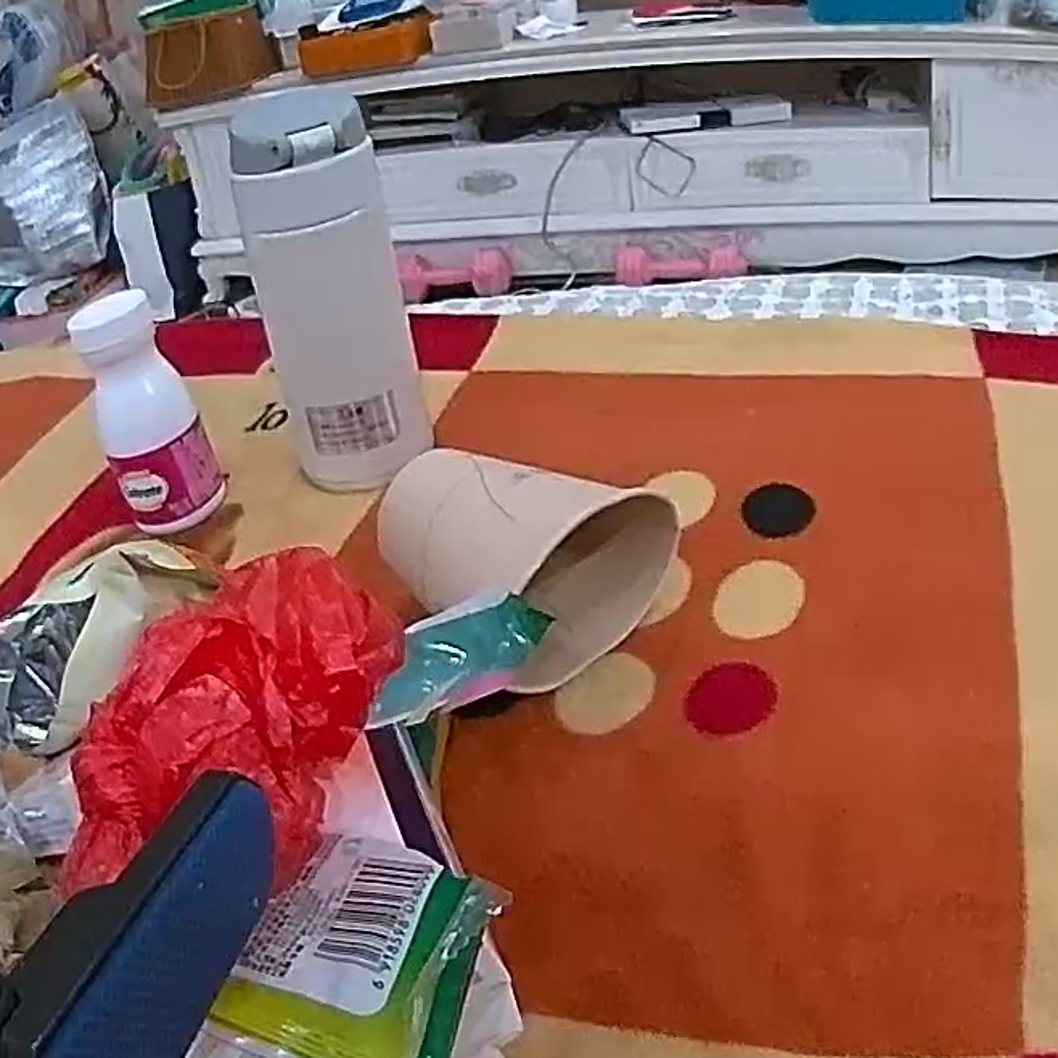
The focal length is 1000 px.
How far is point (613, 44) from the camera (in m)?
1.667
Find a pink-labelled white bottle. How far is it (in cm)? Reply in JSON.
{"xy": [153, 438], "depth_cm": 40.3}
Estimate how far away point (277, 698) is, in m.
0.199
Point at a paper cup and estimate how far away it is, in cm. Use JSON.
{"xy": [467, 524], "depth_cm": 32.1}
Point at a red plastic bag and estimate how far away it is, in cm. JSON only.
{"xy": [261, 684], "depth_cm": 19.8}
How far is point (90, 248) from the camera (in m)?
2.011
